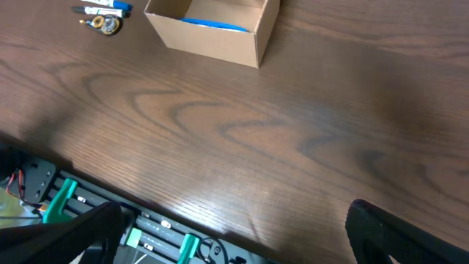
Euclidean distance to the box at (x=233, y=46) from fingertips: 34.4 cm.
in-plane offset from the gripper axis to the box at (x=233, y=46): Left by 0.1 cm, then up by 3.5 cm.
